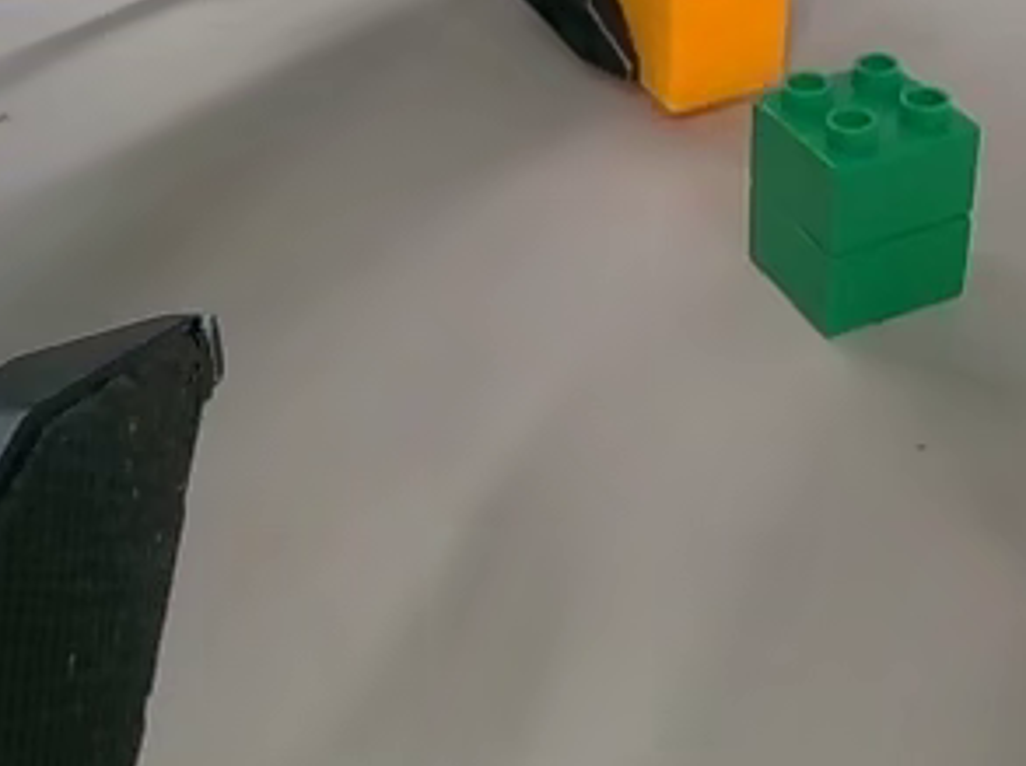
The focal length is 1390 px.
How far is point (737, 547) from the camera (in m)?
0.219
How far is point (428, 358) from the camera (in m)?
0.262
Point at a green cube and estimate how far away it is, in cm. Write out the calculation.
Position in the image: (866, 152)
Endpoints: (753, 182), (973, 122)
Size in the image = sqrt((973 - 753)**2 + (182 - 122)**2) = 228 px
True size ~ 4.3 cm
Distance = focal length * true size / size in the image = 1390 * 4.3 / 228 = 26.2 cm
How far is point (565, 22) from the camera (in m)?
0.347
